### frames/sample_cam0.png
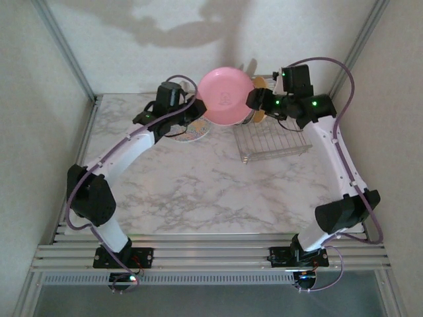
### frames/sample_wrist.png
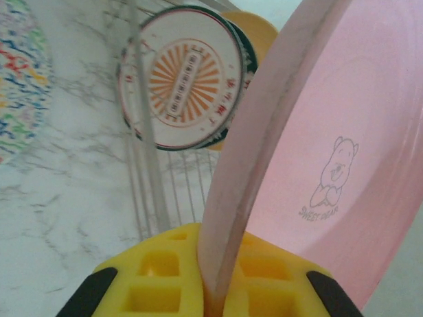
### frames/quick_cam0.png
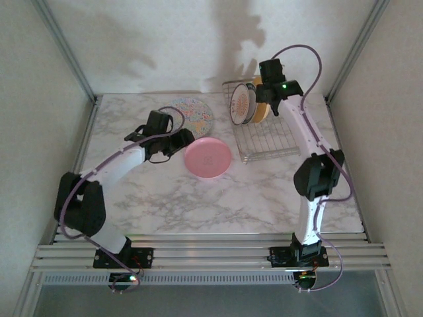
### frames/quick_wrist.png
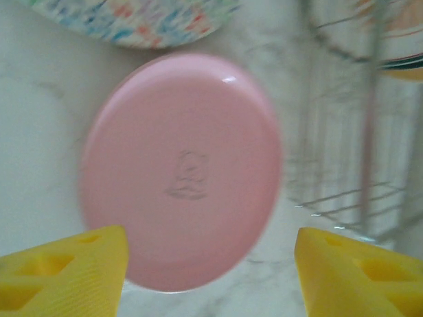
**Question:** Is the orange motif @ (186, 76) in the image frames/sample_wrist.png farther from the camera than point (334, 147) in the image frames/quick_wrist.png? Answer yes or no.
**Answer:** no

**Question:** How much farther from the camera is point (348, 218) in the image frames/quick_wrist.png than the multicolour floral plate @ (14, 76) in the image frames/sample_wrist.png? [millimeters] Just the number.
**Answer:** 182

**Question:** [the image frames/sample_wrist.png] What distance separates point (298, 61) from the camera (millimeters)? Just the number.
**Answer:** 52

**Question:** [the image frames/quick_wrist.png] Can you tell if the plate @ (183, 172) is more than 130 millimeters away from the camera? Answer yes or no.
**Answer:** yes

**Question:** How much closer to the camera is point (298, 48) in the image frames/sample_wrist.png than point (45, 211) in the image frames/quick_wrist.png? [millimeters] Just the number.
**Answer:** 127

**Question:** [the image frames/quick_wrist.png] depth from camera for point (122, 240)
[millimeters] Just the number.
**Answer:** 90

